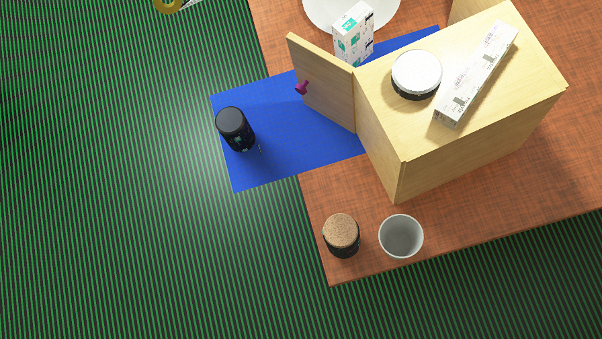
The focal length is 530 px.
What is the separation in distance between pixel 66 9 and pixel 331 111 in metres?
1.533

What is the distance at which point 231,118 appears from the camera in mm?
1135

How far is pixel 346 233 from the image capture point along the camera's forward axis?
1.013m

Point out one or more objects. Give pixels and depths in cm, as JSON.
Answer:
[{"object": "jar", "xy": [342, 235], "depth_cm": 101.2}, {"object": "box", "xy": [475, 74], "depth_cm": 86.5}, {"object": "cup", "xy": [400, 236], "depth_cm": 113.3}, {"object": "can", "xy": [416, 74], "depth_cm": 88.4}]

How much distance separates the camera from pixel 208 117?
195.4 centimetres

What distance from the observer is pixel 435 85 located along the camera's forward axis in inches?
34.49

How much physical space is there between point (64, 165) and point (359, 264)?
1323 millimetres

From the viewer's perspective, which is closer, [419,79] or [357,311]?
[419,79]

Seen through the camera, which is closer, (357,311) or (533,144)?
(533,144)

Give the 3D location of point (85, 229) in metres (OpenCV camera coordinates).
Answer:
(-0.765, 0.211, 1.879)

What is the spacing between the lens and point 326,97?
1.119 metres

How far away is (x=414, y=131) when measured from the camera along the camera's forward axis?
89.1 centimetres

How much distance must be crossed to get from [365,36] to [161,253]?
3.499ft

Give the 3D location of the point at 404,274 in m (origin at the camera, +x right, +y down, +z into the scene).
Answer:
(0.334, 0.336, 1.700)

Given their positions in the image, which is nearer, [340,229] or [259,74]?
[340,229]

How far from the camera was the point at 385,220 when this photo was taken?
1036 mm

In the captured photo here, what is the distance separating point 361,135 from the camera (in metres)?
1.169

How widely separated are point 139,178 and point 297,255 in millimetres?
647
